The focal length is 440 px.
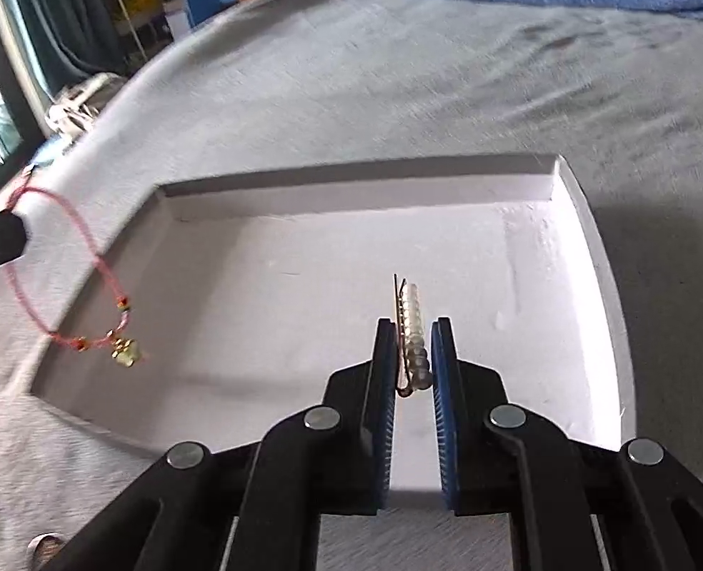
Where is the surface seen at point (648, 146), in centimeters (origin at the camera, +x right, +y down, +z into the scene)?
(23.5, -10.6, 28.0)

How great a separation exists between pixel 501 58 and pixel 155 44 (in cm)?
202.1

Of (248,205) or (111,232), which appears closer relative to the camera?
(248,205)

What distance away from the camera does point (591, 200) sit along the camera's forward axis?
0.835 ft

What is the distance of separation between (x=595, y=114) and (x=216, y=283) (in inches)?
13.31

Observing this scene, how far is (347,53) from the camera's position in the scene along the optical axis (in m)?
0.52

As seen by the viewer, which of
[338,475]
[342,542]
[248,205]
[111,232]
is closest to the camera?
[338,475]

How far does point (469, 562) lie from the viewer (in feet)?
0.47

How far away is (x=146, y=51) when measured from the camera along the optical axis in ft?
5.84

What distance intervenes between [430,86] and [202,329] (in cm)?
32.1

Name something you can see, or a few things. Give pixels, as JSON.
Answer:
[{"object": "bracelet", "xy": [58, 274]}, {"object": "pearl hairpin", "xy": [414, 324]}]

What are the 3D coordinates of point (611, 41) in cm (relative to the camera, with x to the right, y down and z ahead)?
(33.1, -31.2, 43.1)

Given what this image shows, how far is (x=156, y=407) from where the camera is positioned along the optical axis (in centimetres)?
21.9

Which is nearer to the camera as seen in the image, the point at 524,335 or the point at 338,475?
the point at 338,475

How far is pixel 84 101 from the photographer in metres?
1.32

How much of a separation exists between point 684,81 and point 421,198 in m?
0.36

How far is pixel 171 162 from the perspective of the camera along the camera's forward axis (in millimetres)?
410

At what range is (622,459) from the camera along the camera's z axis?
63mm
